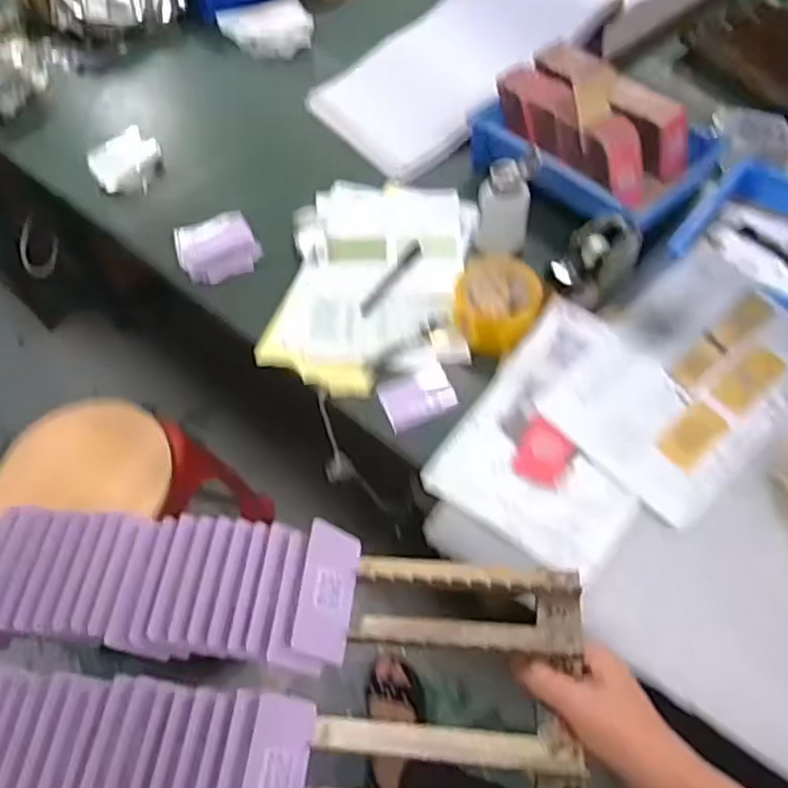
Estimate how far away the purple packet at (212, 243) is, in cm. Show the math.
Opposite edges: (179, 266), (257, 240)
Real size ≈ 11.7 cm
Apparent size = sqrt((257 - 179)^2 + (266 - 240)^2) = 82 px
Focal length ≈ 680 px
Depth = focal length * real size / apparent size = 680 * 11.7 / 82 = 97.0 cm
